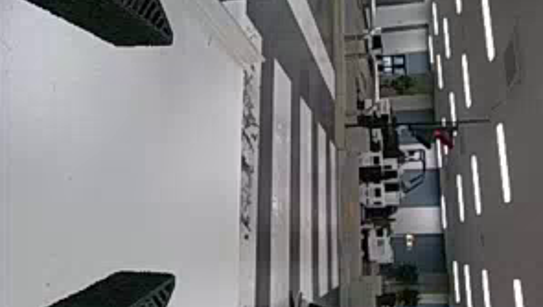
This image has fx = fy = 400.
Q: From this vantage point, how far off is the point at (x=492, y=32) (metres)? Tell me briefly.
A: Roughly 6.2 meters from the viewpoint.
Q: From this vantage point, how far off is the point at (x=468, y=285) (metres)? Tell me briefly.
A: Roughly 9.3 meters from the viewpoint.
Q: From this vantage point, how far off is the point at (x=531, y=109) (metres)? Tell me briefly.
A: Roughly 4.6 meters from the viewpoint.
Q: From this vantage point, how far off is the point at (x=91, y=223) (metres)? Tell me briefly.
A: Roughly 0.4 meters from the viewpoint.
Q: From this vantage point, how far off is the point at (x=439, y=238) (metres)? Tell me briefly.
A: Roughly 12.8 meters from the viewpoint.
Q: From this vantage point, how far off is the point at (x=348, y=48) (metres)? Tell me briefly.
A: Roughly 7.4 meters from the viewpoint.
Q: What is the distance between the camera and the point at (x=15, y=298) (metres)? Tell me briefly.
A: 0.3 meters.
